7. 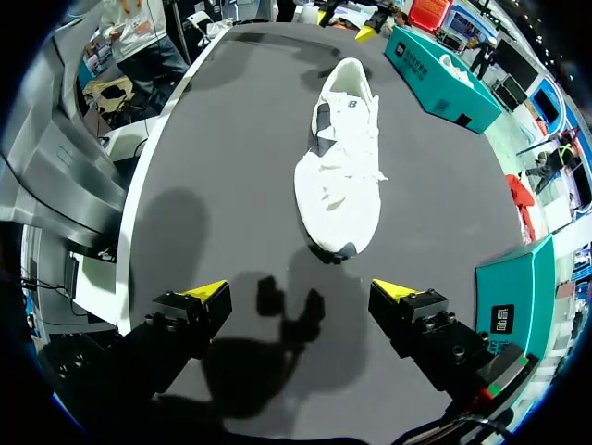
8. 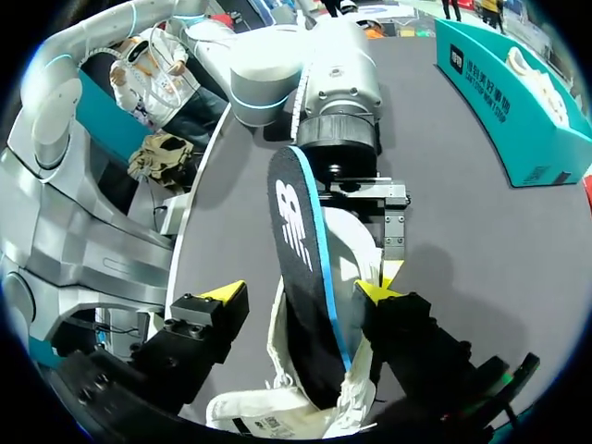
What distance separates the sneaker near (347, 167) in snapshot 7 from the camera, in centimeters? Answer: Approximately 22.2 cm
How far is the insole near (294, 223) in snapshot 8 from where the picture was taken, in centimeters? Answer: Approximately 11.3 cm
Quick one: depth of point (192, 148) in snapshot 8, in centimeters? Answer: Approximately 168.9 cm
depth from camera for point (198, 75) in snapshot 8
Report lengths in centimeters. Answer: Approximately 88.5 cm
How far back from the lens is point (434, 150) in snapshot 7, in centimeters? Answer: Approximately 34.0 cm
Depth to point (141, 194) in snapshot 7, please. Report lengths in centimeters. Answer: Approximately 26.1 cm
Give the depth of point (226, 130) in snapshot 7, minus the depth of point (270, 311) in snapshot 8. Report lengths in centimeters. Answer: 7.0 cm
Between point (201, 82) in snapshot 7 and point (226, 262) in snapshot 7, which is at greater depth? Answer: Point (201, 82) in snapshot 7
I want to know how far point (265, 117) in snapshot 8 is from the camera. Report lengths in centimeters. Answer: Approximately 30.4 cm
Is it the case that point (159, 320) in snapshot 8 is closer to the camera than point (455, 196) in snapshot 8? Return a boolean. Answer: False
